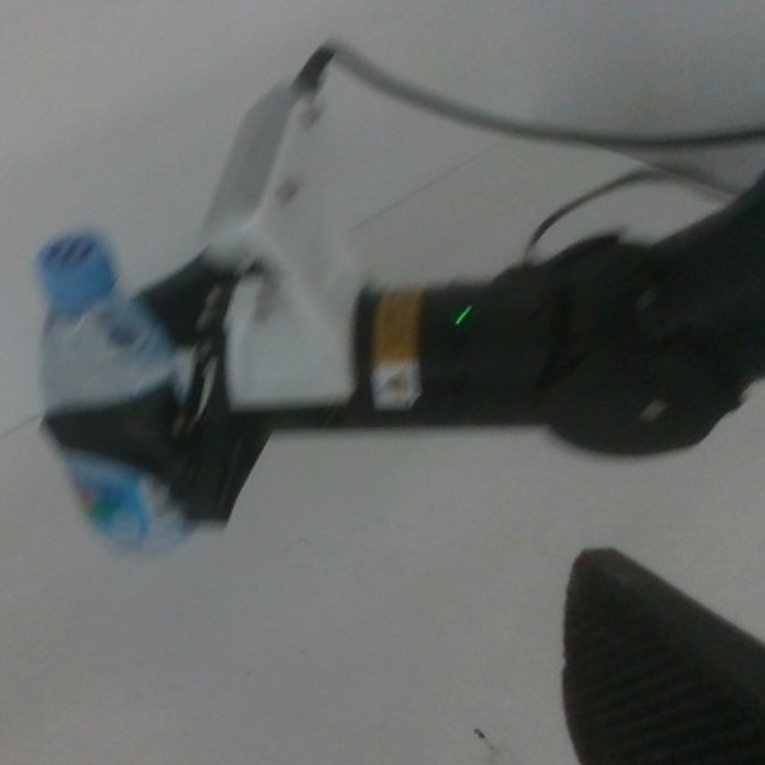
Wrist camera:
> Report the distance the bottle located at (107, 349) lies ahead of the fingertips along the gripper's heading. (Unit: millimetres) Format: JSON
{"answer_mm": 257}
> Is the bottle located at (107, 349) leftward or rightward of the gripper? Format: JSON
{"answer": "left"}
